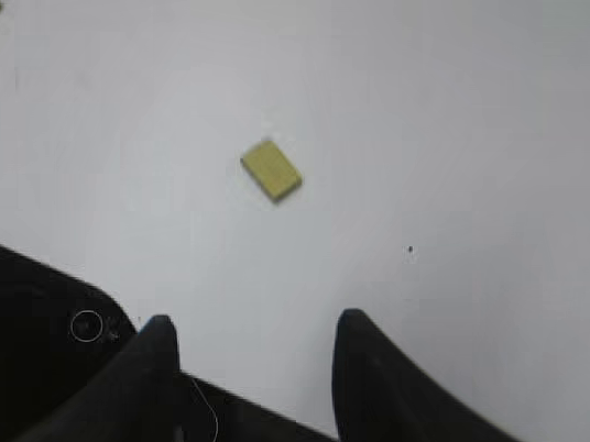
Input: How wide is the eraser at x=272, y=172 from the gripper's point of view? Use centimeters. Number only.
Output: 2.2
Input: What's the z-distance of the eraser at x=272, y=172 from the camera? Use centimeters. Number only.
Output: 30.0
